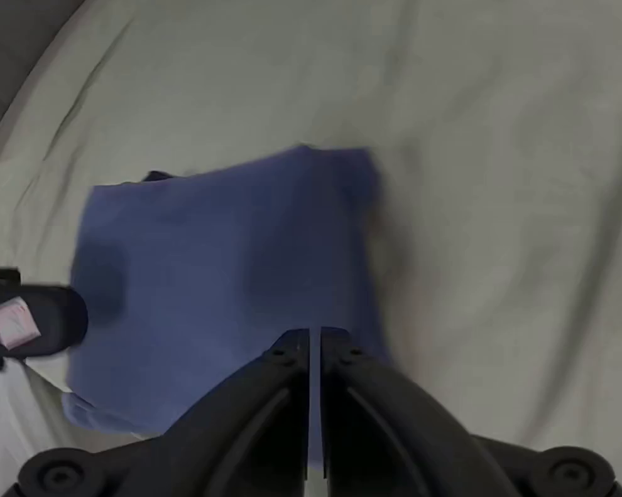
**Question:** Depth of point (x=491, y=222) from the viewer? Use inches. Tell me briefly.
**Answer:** Approximately 7.4 in.

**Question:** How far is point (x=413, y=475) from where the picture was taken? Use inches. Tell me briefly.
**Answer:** 2.4 in from the camera.

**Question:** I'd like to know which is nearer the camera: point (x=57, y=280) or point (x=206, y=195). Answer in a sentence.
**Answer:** I'd say point (x=206, y=195).

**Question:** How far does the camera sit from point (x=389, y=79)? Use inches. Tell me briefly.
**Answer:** Approximately 9.5 in.

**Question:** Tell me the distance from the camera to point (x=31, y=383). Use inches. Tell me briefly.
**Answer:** Roughly 12.1 in from the viewpoint.

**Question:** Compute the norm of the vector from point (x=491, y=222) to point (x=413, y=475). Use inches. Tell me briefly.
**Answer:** 6.4 in

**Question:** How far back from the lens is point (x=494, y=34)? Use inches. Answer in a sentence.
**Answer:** That's 8.6 in.

